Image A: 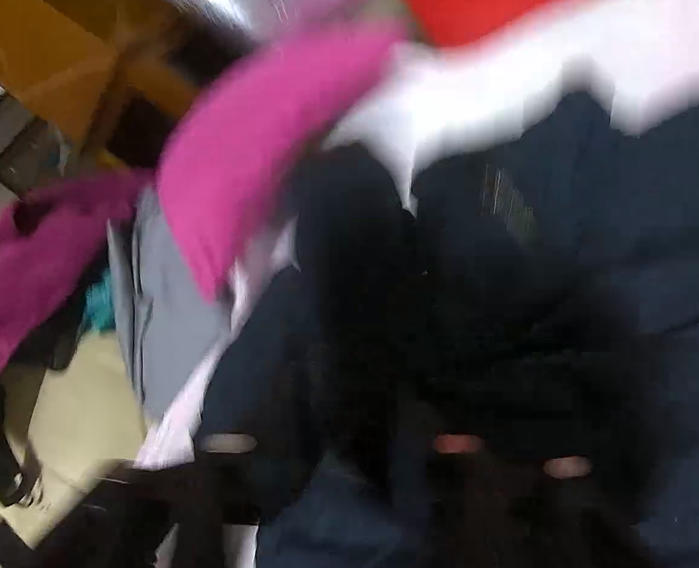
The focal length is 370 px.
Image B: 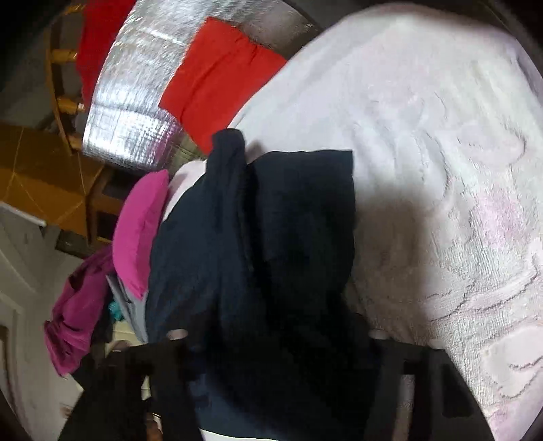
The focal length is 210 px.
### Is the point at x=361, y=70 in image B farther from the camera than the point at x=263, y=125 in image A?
no

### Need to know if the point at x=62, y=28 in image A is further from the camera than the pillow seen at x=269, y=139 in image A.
yes

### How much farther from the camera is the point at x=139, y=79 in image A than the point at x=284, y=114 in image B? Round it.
39 centimetres

